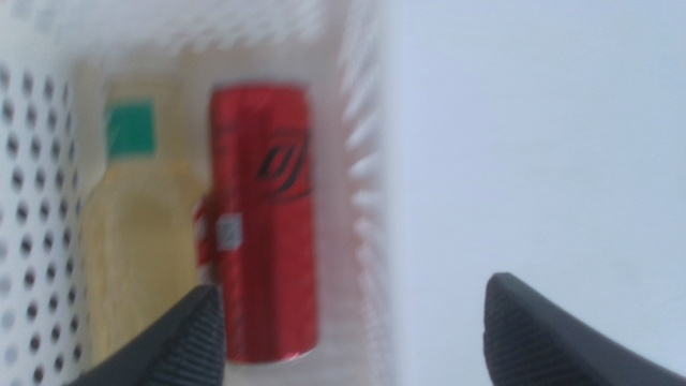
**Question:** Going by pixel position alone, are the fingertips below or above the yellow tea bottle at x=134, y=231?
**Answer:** Below.

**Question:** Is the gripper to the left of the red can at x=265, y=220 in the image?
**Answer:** Nope.

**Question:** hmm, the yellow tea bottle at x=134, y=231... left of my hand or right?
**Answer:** Left.

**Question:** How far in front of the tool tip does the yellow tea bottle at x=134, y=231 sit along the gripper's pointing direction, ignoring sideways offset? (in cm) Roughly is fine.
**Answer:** 10 cm.

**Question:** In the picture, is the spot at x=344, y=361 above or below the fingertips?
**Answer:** Below.

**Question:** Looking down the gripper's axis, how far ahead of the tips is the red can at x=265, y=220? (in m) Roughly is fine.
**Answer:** 0.11 m.

